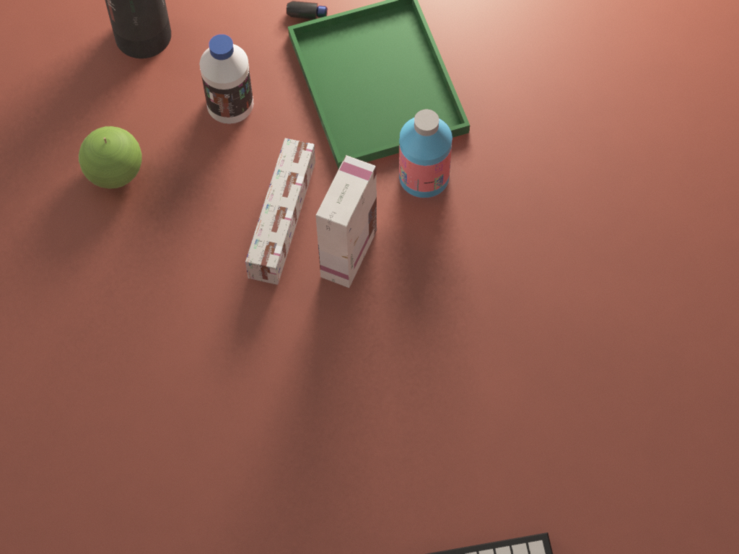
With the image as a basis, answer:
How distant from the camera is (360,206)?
188.7 centimetres

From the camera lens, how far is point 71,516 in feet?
6.12

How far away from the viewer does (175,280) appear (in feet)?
6.57

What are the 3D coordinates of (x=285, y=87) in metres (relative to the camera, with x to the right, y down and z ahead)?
(-0.111, -0.249, 2.130)

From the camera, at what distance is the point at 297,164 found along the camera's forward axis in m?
2.02

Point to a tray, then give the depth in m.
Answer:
(374,76), 2.132 m

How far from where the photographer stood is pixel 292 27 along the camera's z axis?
2150 millimetres

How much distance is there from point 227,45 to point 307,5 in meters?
0.20

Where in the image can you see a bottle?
(226,81)

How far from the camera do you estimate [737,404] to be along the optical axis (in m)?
1.92

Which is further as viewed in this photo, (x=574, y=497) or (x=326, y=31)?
(x=326, y=31)

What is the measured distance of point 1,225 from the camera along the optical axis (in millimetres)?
2040

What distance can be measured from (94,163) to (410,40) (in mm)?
459

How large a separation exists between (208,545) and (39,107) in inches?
25.35

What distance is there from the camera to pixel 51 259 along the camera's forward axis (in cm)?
201.8

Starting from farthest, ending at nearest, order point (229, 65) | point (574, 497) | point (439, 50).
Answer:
1. point (439, 50)
2. point (229, 65)
3. point (574, 497)

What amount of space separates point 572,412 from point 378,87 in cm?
51.3

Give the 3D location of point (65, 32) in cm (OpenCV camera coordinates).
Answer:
(-40.9, -32.9, 217.3)

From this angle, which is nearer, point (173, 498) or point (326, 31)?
point (173, 498)
